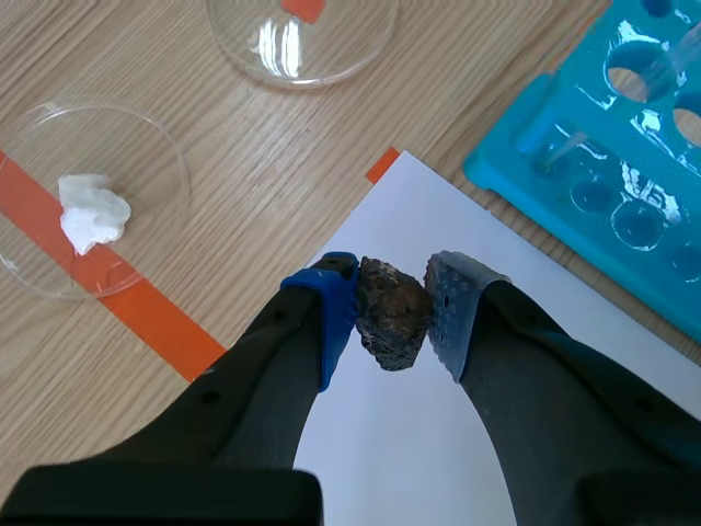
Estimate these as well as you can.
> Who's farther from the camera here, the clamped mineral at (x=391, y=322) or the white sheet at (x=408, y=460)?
the white sheet
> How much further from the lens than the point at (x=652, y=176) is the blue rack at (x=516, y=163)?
53mm
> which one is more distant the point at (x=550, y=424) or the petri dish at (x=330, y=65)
the petri dish at (x=330, y=65)
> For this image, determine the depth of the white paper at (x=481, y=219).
190mm
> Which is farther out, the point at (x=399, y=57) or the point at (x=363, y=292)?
the point at (x=399, y=57)
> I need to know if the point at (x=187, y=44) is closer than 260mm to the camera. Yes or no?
yes
